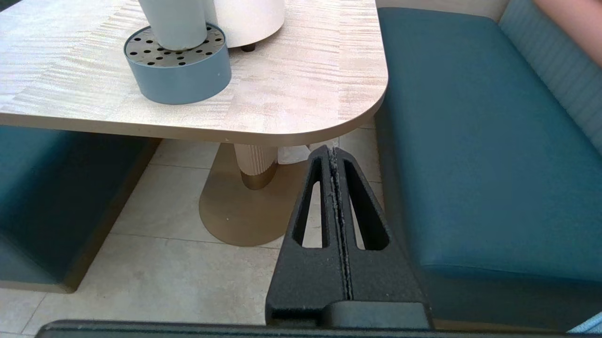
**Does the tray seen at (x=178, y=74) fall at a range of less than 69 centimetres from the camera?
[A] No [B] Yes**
B

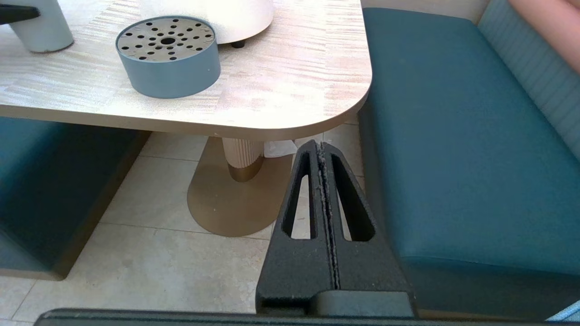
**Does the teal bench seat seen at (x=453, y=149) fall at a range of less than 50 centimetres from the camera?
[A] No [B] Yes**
A

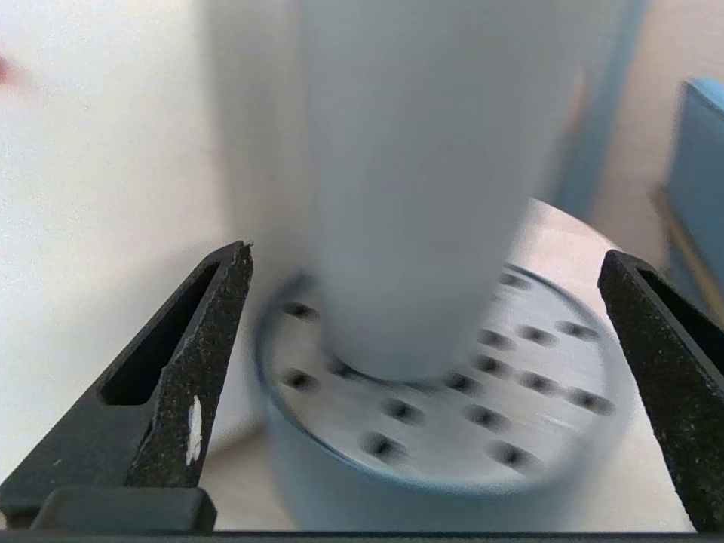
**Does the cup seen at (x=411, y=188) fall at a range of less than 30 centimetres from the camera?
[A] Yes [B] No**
A

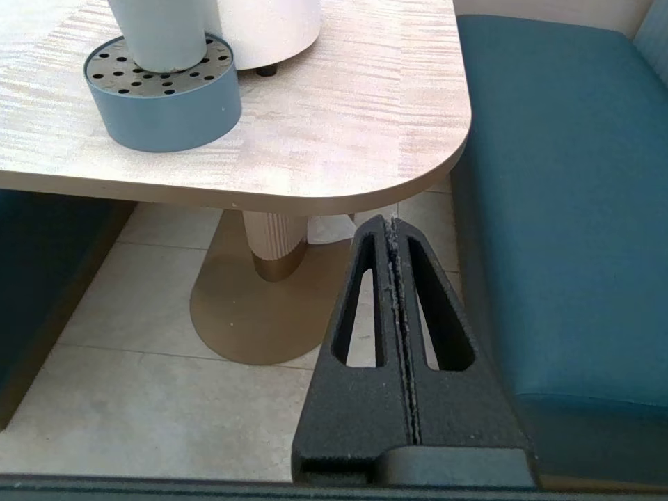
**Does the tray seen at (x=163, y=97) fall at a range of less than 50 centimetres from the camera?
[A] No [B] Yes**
B

